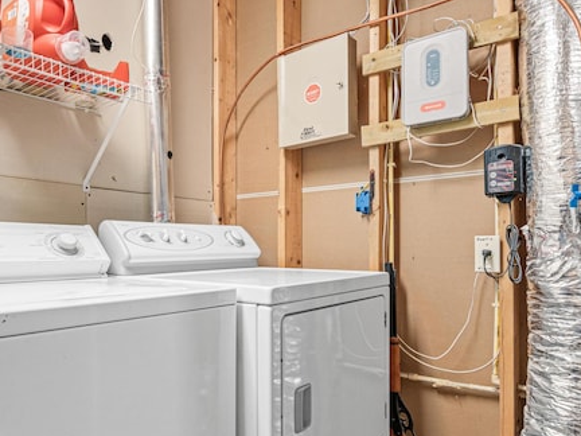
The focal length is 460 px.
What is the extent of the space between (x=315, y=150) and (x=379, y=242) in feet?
1.99

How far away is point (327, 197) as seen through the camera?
231cm

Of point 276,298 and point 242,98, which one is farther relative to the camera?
point 242,98

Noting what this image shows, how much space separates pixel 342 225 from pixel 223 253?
0.60m

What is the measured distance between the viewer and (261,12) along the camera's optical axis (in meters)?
2.62

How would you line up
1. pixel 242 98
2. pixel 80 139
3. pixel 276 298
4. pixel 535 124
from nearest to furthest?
pixel 276 298 < pixel 535 124 < pixel 80 139 < pixel 242 98

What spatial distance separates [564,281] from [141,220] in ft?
5.47

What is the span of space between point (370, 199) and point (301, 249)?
469 millimetres

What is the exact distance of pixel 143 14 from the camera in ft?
7.10

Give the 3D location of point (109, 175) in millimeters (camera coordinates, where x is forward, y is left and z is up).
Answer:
(2042, 823, 193)

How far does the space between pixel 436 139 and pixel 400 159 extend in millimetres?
177

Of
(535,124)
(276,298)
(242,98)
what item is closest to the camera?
(276,298)

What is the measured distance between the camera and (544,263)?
1.56 metres

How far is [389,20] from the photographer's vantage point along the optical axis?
2.13 meters

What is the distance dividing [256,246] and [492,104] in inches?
44.3

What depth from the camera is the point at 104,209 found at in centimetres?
200

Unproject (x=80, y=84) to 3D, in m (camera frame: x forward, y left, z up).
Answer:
(1.64, 0.77, 0.49)

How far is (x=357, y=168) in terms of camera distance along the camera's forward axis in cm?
223

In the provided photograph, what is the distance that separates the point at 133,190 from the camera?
7.00 ft

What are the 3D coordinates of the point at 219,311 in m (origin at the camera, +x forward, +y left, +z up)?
(1.11, 0.17, -0.23)

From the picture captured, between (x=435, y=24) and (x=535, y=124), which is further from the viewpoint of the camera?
(x=435, y=24)

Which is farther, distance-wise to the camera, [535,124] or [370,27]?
[370,27]

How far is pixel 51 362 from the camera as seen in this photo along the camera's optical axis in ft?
2.51
